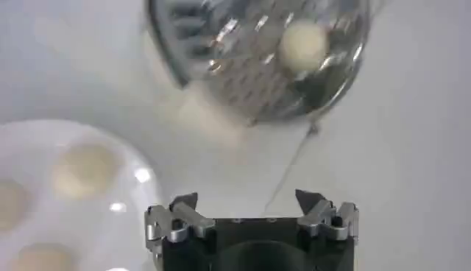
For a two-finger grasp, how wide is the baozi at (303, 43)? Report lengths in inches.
Best guess: 2.6 inches.
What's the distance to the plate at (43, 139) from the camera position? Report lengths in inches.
Depth: 13.3 inches.
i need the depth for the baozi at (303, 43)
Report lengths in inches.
About 13.1 inches.
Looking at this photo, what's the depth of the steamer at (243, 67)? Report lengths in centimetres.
Its depth is about 33.3 centimetres.
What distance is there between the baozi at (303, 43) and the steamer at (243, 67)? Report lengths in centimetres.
I get 9.1 centimetres.
